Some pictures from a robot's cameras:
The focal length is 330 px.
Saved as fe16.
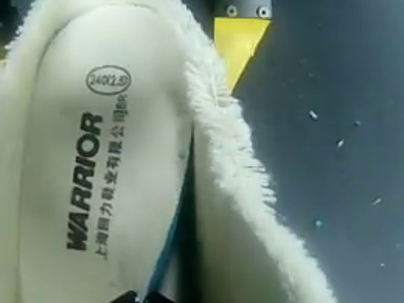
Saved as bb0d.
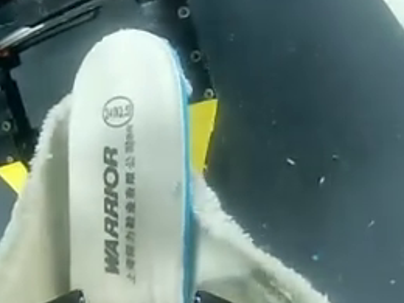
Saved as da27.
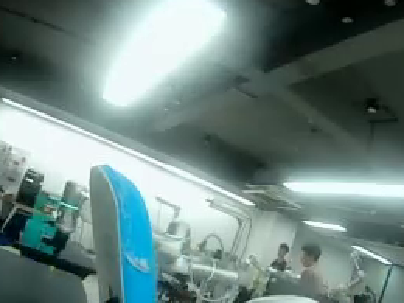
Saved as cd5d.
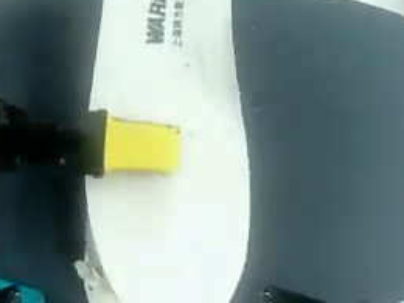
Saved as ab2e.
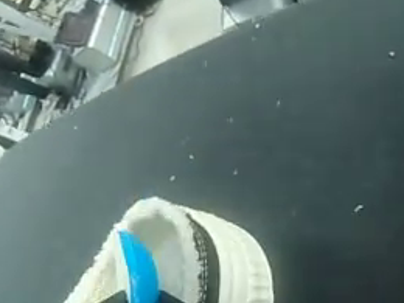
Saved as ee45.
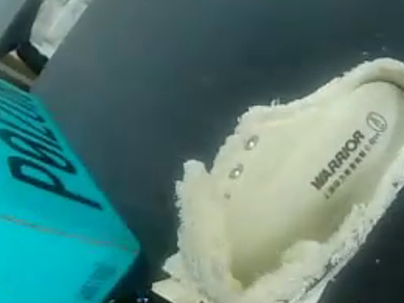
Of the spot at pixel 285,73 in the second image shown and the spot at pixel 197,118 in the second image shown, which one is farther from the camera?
The spot at pixel 285,73 in the second image shown.
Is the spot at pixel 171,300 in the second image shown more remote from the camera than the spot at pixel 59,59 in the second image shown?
No.
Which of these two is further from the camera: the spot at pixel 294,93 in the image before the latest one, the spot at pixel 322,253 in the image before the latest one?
The spot at pixel 294,93 in the image before the latest one.
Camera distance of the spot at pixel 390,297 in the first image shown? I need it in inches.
About 5.5 inches.
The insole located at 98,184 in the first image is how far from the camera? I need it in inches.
About 4.3 inches.
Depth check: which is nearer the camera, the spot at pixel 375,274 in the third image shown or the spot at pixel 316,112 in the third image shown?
The spot at pixel 316,112 in the third image shown.
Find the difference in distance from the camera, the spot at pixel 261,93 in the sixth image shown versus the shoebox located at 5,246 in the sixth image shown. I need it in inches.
About 4.4 inches.
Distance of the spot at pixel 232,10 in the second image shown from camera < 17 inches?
Yes.
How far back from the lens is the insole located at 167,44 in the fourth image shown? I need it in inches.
About 6.3 inches.
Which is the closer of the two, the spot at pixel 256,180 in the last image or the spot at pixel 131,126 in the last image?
The spot at pixel 256,180 in the last image.
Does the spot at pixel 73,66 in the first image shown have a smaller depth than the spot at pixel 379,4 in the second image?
Yes.
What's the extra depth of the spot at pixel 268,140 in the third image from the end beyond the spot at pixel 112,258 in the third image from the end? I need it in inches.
About 7.5 inches.
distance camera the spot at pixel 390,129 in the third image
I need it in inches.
About 111.0 inches.
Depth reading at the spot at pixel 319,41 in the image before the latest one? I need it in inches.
About 7.0 inches.
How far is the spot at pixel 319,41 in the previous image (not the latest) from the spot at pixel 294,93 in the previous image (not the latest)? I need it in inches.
About 1.5 inches.
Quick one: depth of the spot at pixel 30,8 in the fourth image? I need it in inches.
About 12.7 inches.
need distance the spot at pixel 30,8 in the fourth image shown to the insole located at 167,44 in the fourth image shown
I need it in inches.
About 10.6 inches.
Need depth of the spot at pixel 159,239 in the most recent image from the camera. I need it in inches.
About 11.6 inches.
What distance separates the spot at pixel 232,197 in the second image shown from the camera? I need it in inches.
About 6.5 inches.
